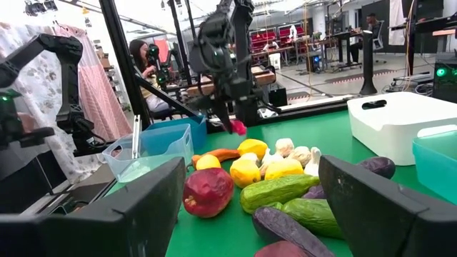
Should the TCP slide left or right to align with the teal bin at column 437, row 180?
right

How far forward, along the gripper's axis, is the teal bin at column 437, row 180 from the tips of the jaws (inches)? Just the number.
7.2

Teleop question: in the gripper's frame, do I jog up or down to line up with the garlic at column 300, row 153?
down

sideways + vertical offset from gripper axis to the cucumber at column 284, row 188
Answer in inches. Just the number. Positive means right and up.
[2.8, -6.1]

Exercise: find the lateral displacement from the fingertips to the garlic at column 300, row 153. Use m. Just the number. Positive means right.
0.130

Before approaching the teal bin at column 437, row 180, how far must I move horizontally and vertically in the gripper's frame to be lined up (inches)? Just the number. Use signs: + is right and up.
[10.8, -5.0]

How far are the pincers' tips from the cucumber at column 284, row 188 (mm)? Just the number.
268

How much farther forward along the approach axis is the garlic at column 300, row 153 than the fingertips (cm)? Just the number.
33.1

